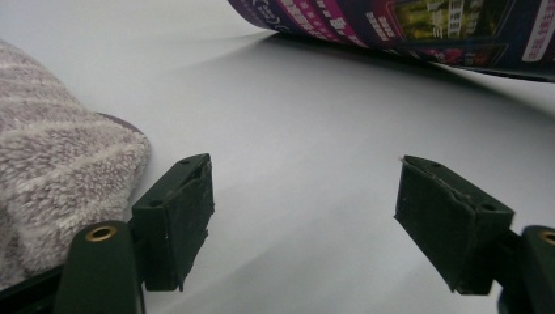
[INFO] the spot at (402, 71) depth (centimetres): 25.6
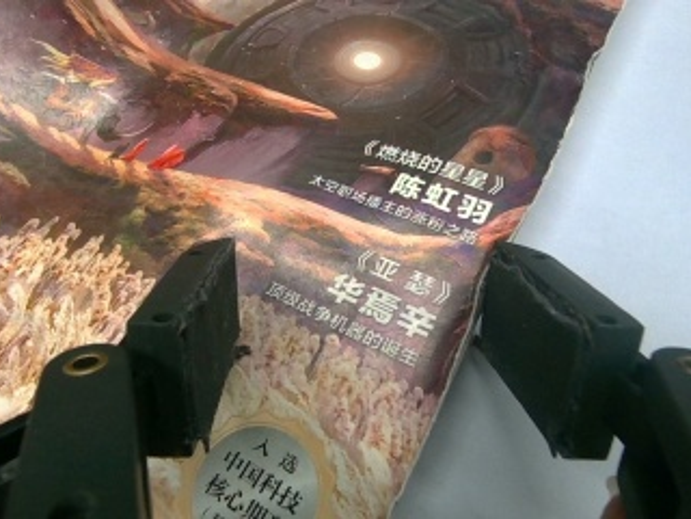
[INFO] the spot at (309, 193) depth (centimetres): 12.0
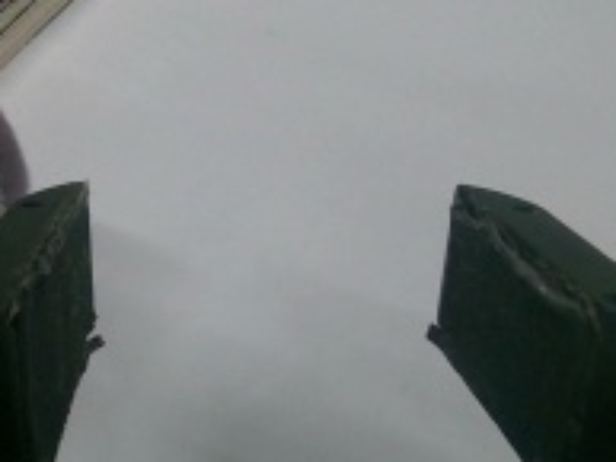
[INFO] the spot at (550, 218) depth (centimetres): 9.3
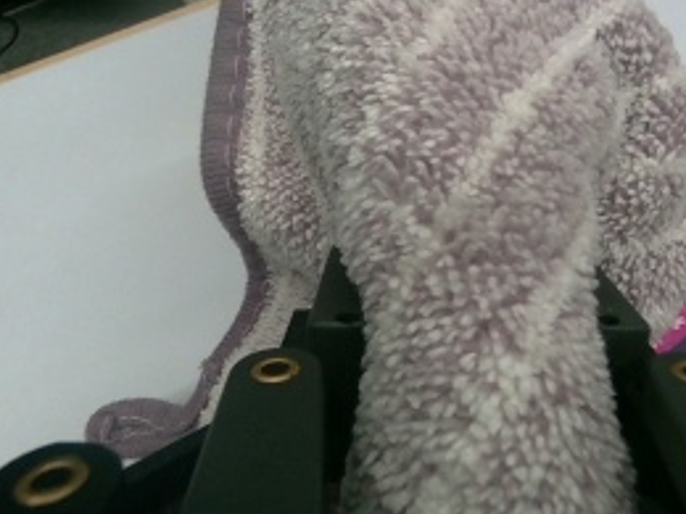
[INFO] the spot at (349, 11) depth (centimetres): 8.4
